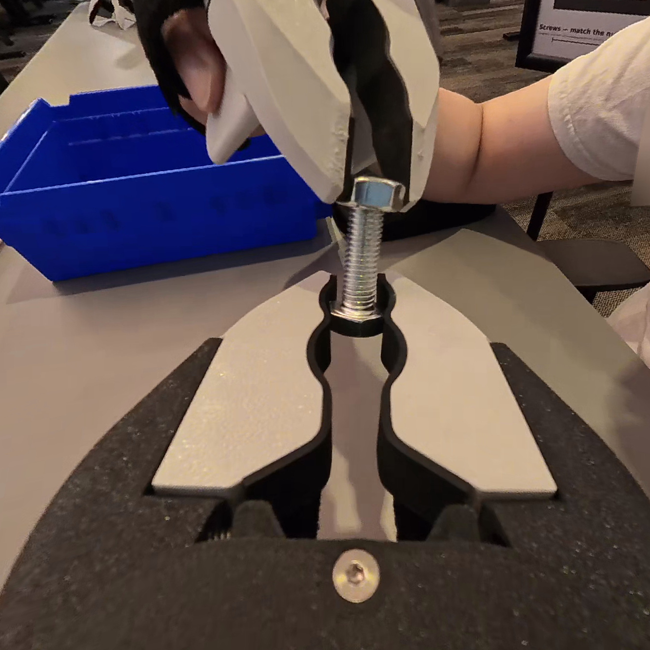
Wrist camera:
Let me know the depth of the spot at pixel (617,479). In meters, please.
Roughly 0.063 m.

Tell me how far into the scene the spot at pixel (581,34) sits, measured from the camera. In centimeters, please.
Roughly 56.0 cm.

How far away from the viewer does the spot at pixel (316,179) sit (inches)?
Roughly 3.7 in.

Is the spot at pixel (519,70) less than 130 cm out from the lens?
No.

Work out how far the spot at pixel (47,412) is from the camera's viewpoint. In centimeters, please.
Roughly 31.8 cm.

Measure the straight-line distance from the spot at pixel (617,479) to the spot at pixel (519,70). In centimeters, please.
Roughly 312.5 cm.

